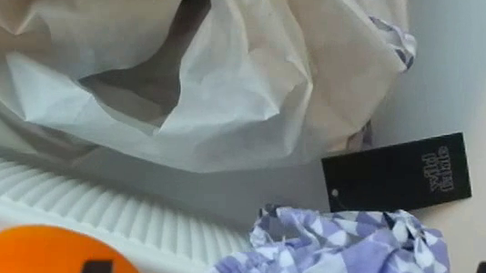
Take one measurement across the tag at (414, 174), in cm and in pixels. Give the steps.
Actual size ≈ 8.5 cm
Edge pixels: (328, 191), (467, 164)
Apparent size = √((467 − 328)² + (191 − 164)²) = 142 px
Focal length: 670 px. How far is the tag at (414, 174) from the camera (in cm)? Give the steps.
Distance = focal length × actual size / apparent size = 670 × 8.5 / 142 = 40.1 cm
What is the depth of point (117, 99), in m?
0.348
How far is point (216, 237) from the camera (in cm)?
31.4
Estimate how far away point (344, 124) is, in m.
0.334
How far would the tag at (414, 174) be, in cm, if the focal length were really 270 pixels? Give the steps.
Distance = focal length × actual size / apparent size = 270 × 8.5 / 142 = 16.2 cm
